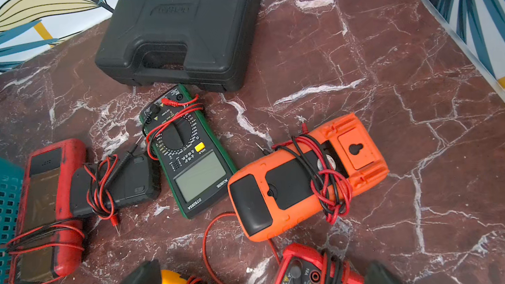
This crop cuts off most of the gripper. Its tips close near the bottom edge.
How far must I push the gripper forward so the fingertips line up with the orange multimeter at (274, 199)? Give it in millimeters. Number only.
131
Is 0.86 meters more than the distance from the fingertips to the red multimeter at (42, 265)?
Yep
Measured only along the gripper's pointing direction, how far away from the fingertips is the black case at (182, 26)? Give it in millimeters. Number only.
302
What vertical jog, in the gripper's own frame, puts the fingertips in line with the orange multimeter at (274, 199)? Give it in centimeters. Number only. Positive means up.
-7.3
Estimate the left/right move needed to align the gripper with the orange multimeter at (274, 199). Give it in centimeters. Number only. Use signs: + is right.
1.5
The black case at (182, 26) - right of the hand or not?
Nope
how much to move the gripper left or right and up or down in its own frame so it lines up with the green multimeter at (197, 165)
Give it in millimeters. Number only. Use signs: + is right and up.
[-83, -73]
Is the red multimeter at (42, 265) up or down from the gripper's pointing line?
down
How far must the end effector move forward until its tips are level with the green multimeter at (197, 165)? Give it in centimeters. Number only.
19.4
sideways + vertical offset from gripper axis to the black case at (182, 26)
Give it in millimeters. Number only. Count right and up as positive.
[-114, 81]
